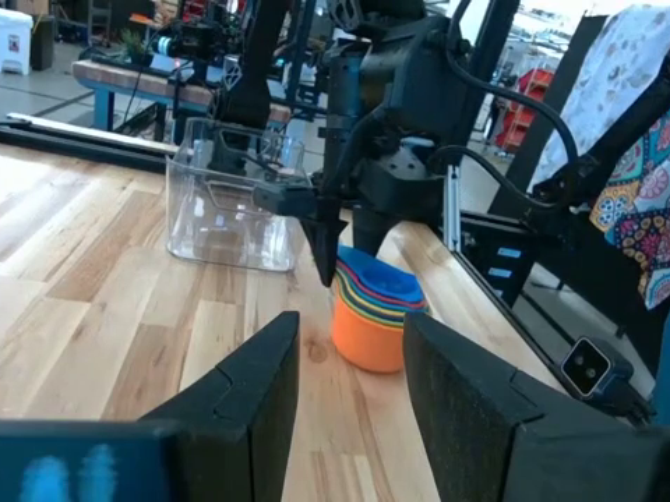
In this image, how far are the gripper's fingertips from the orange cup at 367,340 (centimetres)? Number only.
28.8
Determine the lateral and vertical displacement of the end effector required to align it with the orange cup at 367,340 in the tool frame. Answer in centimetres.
right 3.3 and down 14.7
